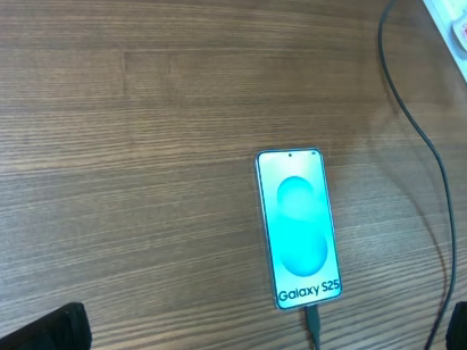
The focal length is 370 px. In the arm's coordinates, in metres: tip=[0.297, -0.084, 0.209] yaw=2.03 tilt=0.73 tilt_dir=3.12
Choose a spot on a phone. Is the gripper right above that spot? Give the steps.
Phone: pixel (291, 175)
Where the gripper would land: (164, 278)
Offset right in the image ≈ 0.110 m
Offset up in the image ≈ 0.094 m
Image right, in the arm's axes = (cos(yaw), sin(yaw)) = (cos(2.03), sin(2.03)) = (-0.443, 0.896)
Image up, in the arm's axes = (-sin(yaw), cos(yaw)) = (-0.896, -0.443)
Move = offset right × image right + offset up × image up = 0.110 × (-0.443, 0.896) + 0.094 × (-0.896, -0.443) = (-0.133, 0.057) m
New position = tip + move = (0.297, -0.084) + (-0.133, 0.057) = (0.164, -0.027) m
Length of the move = √((-0.133)² + 0.057²) = 0.145 m
Lined up (within 0.02 m)? 0.145 ≥ 0.02, so no
